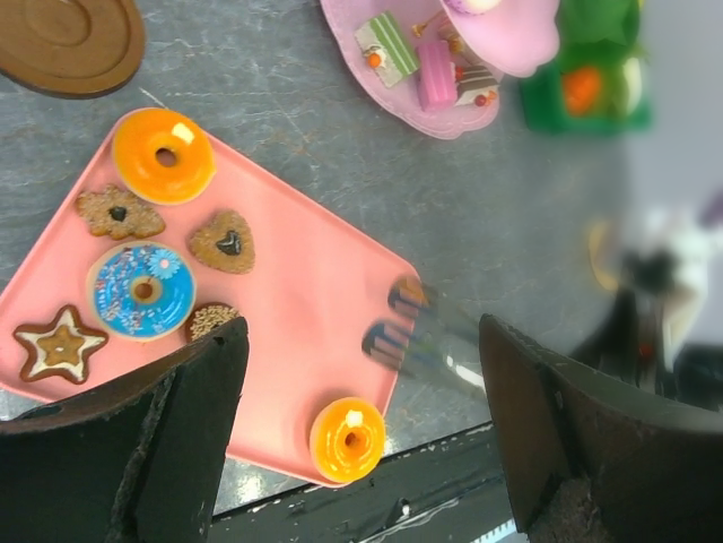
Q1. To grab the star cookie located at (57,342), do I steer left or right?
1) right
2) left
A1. 2

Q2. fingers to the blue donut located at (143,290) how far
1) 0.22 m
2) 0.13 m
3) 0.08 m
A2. 1

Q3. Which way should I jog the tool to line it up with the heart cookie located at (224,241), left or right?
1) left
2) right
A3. 1

